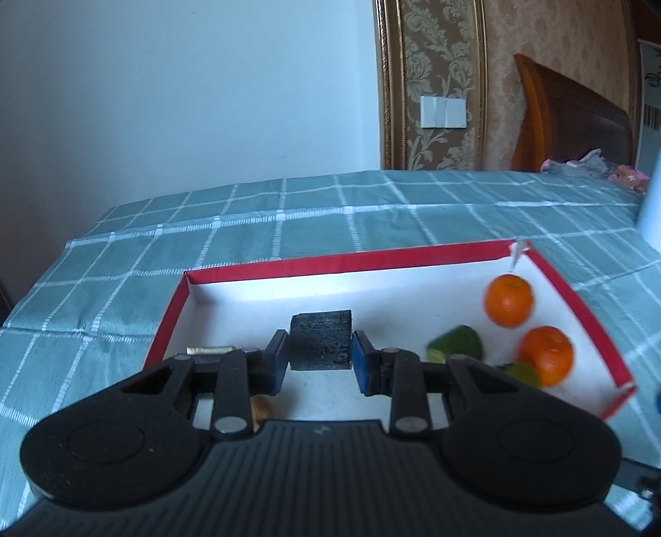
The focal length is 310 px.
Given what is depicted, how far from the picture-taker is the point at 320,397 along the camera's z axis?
0.588 ft

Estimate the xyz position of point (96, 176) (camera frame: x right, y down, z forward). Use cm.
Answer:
(-56.4, -21.2, 59.9)

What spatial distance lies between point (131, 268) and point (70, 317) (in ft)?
0.335

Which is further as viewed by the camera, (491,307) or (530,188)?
(530,188)

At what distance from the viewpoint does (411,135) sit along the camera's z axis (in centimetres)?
75.3

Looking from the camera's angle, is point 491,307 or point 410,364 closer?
point 410,364

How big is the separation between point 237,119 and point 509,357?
0.718 meters

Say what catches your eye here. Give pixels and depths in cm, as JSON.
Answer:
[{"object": "dark block", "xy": [321, 341], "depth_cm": 14.4}]

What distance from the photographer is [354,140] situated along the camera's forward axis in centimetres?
79.2

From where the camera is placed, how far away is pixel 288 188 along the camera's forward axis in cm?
51.1

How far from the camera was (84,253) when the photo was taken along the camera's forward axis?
37.3cm

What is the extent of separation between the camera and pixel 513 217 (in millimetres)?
385

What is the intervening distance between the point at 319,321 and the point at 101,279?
1.032ft

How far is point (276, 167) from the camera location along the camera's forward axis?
76.2 cm

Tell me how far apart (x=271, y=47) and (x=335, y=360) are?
28.91 inches

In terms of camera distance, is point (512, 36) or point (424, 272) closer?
point (424, 272)

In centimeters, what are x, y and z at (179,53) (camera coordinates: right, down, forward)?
(-32.9, -48.1, 53.8)

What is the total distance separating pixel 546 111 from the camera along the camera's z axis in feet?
2.620
